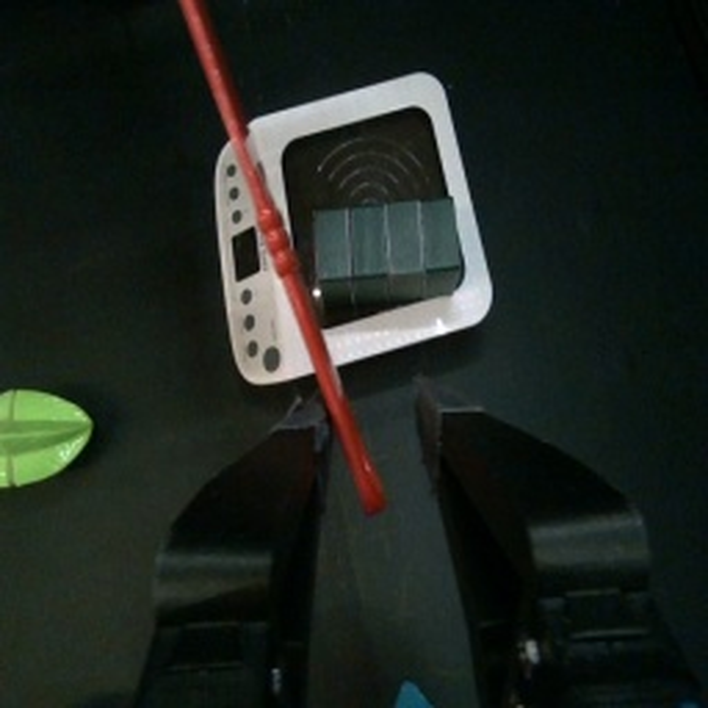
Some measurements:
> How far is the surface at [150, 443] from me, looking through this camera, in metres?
About 0.302 m
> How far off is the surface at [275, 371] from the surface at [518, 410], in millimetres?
About 169 mm
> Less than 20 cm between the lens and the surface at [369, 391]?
No
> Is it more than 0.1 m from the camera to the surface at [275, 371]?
Yes
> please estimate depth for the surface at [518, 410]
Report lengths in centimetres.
About 30.3 cm
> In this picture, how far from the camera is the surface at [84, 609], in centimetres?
About 28.0 cm
